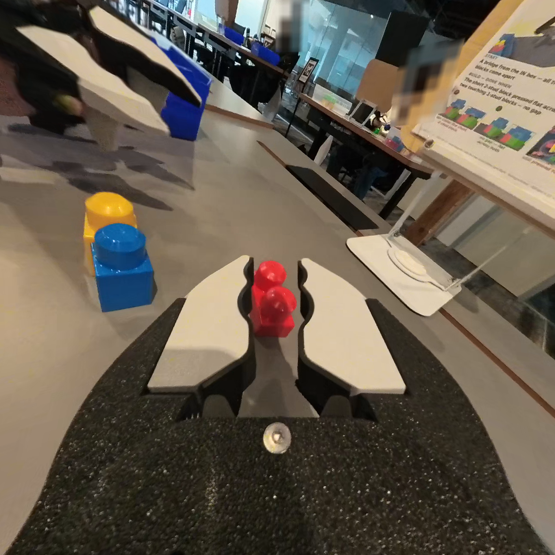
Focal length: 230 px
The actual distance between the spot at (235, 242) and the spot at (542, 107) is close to 405 millimetres.
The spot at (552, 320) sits 2811 millimetres from the camera.
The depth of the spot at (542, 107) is 282 millimetres.
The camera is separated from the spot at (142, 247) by 148 millimetres.
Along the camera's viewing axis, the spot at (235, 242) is 278 millimetres out.
